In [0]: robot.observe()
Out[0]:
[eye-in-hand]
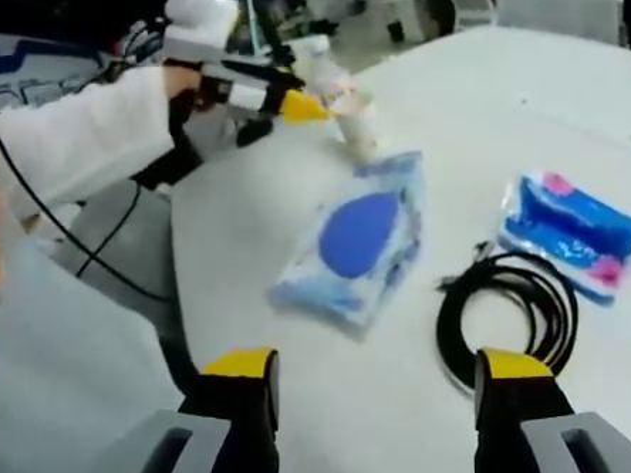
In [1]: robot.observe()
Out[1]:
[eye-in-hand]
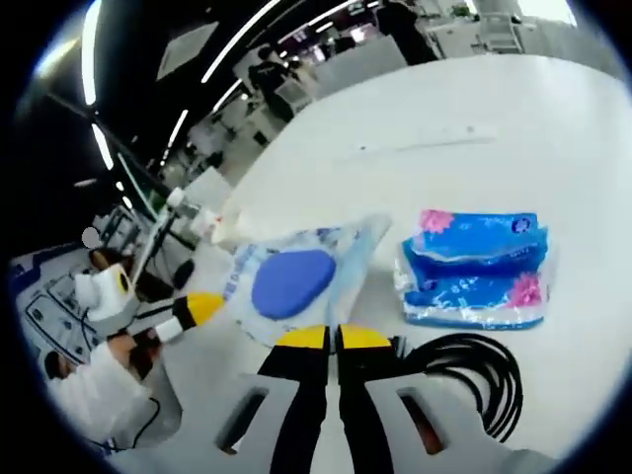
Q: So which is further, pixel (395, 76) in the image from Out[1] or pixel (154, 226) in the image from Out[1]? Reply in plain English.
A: My answer is pixel (395, 76) in the image from Out[1].
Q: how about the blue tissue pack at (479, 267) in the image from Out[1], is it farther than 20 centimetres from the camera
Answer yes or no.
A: no
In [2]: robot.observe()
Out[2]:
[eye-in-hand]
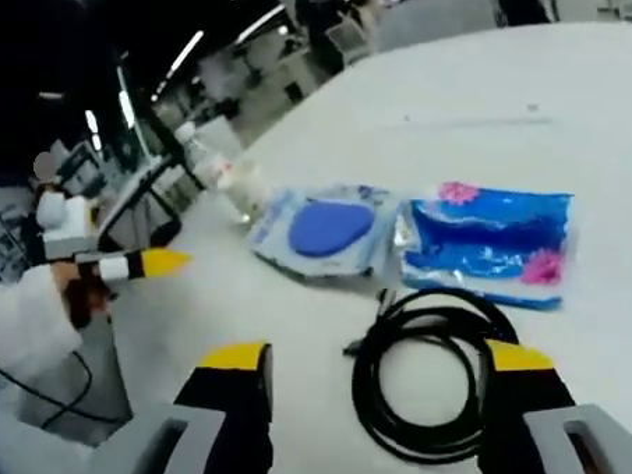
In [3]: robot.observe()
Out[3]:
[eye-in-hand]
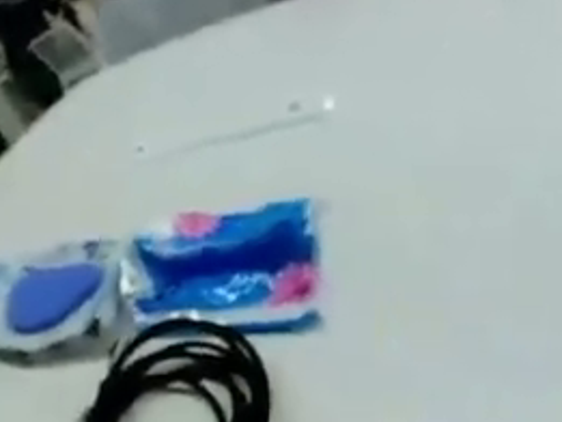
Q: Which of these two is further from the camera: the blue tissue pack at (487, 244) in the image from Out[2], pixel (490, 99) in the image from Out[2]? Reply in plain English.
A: Probably pixel (490, 99) in the image from Out[2].
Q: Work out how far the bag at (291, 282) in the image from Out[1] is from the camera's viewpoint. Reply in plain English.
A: Around 17.6 centimetres.
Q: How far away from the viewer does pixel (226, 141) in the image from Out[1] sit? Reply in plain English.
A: About 384.7 centimetres.
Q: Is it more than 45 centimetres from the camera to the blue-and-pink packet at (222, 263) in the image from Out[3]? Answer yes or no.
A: no
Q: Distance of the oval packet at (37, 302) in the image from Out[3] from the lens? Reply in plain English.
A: Its depth is about 33.2 centimetres.
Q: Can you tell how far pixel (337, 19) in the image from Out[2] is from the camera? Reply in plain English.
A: About 244.4 centimetres.
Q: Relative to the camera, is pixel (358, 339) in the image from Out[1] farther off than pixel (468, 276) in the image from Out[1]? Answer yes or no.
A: no
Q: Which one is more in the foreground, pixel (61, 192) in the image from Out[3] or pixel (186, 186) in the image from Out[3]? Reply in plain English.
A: Should be pixel (186, 186) in the image from Out[3].
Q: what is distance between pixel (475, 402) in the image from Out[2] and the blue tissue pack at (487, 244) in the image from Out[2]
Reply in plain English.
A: It's about 11.4 centimetres.
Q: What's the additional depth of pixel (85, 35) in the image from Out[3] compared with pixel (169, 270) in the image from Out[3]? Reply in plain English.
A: I'd say 219.3 centimetres.
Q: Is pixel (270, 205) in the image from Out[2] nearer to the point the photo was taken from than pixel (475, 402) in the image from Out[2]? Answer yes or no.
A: no
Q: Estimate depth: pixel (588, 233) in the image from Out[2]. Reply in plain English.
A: Its depth is about 15.1 centimetres.
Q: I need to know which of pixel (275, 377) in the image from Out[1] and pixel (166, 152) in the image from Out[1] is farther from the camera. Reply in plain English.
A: That would be pixel (166, 152) in the image from Out[1].
